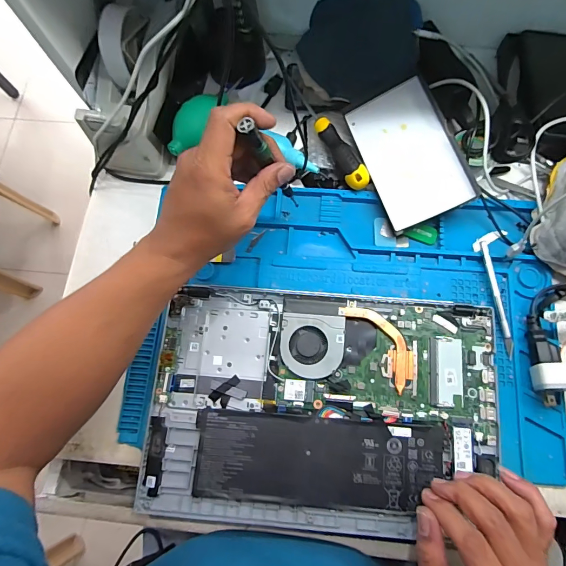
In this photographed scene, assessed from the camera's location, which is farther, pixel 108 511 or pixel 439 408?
pixel 108 511

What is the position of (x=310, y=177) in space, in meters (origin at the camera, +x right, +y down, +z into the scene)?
(0.037, -0.135, 0.463)

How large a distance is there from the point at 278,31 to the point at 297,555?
25.61 inches

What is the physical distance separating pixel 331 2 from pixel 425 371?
1.537ft

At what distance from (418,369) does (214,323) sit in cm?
23.0

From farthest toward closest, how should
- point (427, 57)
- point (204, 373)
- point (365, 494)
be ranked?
point (427, 57)
point (204, 373)
point (365, 494)

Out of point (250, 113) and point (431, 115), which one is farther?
point (431, 115)

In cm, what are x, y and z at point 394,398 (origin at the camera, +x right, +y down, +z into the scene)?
(11.9, 12.2, 35.9)

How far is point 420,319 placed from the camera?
380 mm

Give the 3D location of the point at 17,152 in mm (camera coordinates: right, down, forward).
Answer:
(-1021, -498, 1469)

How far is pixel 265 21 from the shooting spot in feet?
1.655

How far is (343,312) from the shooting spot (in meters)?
0.388

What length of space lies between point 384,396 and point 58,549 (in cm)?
118.5

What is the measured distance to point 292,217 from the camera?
446 mm

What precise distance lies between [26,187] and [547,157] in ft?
5.719

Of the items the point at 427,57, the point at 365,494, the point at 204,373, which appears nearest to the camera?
the point at 365,494

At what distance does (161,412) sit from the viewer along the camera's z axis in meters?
0.377

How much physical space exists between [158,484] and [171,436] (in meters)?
0.045

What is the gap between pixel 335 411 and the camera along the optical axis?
0.361 metres

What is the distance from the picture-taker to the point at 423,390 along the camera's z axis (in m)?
0.359

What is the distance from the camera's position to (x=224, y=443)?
35.8 centimetres

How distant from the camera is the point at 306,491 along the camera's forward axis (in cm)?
34.0

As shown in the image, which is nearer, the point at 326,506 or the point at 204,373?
the point at 326,506
